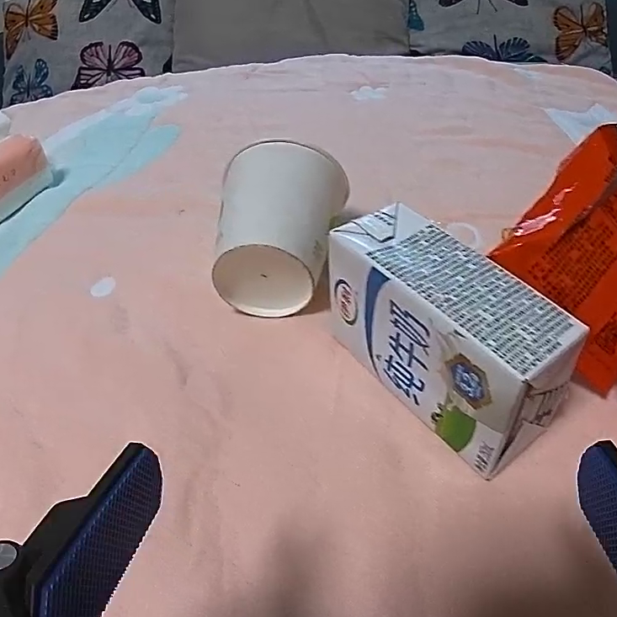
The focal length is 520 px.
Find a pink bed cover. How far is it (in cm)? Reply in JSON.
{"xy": [336, 615], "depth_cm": 15.9}
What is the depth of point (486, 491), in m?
0.20
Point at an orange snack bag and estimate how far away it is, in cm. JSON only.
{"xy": [603, 236], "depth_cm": 22.0}
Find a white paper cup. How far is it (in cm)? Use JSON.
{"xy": [284, 190], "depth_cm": 26.4}
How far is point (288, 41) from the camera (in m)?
1.11
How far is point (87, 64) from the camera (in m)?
1.06
